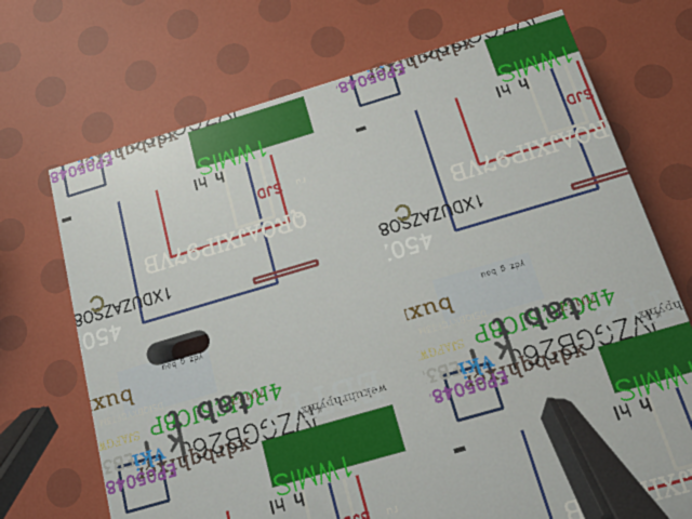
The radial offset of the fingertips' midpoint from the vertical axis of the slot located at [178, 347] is 5.5 centimetres.
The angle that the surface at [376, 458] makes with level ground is 0°.
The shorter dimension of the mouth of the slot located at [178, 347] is 0.8 centimetres.
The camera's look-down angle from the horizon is 80°.
